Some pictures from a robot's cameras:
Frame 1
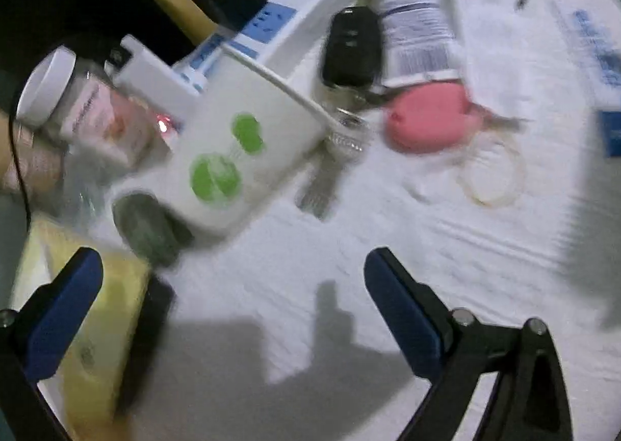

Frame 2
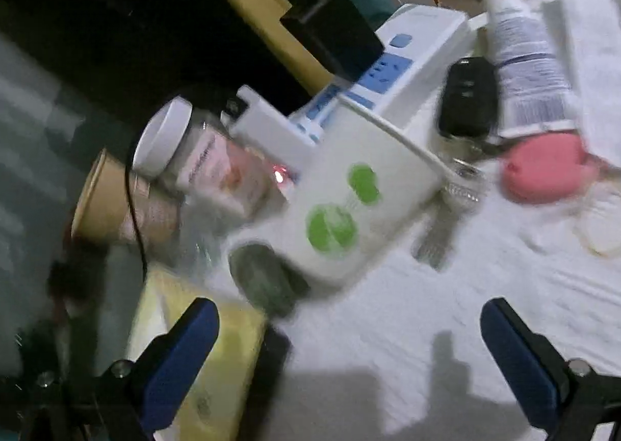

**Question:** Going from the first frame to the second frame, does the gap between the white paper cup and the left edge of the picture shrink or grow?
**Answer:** grow

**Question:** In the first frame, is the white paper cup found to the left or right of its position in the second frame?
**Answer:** left

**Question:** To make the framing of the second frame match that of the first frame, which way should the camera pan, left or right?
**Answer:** right

